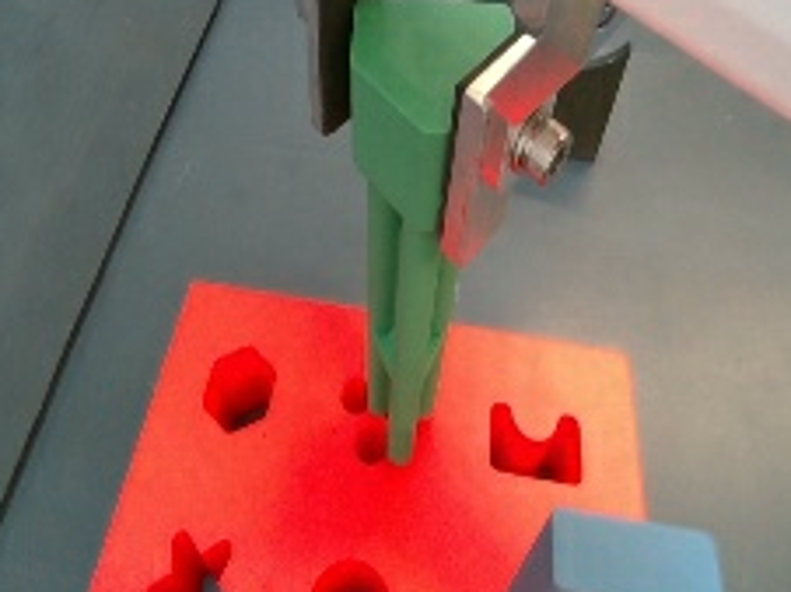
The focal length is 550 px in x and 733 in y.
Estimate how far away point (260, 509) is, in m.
0.240
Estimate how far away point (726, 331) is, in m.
0.337
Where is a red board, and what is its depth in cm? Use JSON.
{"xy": [302, 495], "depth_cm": 24.3}
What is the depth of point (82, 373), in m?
0.329
